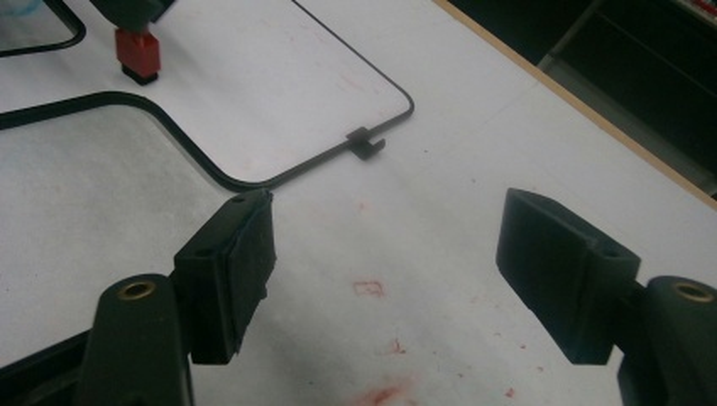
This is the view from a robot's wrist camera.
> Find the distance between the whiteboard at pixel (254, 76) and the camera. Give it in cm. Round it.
22 cm
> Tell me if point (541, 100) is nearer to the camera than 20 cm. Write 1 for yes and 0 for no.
0
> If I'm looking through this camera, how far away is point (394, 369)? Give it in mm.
146 mm
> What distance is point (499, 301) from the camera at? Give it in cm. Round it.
19 cm
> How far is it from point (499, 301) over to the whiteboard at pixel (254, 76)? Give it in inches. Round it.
7 in
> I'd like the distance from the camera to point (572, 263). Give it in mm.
76 mm
